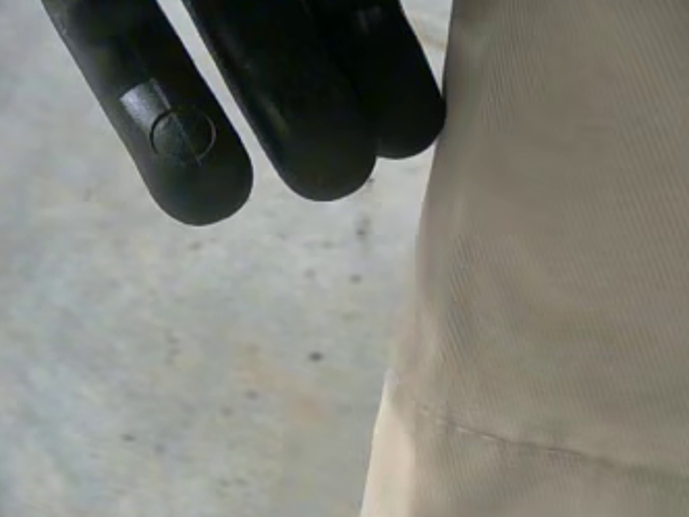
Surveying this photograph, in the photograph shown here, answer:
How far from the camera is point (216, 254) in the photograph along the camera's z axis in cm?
70.4

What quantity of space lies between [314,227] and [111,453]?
0.827ft

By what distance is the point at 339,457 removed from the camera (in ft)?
1.96

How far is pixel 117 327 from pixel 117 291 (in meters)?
0.03

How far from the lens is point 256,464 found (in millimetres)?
630

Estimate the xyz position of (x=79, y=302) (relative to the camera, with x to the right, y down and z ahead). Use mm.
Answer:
(-238, 38, 765)

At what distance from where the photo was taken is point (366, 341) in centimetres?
61.3

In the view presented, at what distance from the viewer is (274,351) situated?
649mm

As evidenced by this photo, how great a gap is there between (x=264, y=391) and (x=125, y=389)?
0.457 feet

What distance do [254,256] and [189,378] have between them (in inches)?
4.38

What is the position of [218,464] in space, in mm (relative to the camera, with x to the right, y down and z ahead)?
(-95, 157, 645)

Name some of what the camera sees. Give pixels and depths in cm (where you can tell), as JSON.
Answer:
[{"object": "grey floor", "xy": [65, 389], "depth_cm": 74.4}, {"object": "cloth", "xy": [685, 327]}]

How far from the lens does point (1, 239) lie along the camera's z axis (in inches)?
33.07

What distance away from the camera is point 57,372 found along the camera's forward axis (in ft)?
2.47

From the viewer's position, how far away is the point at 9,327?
79.9 cm
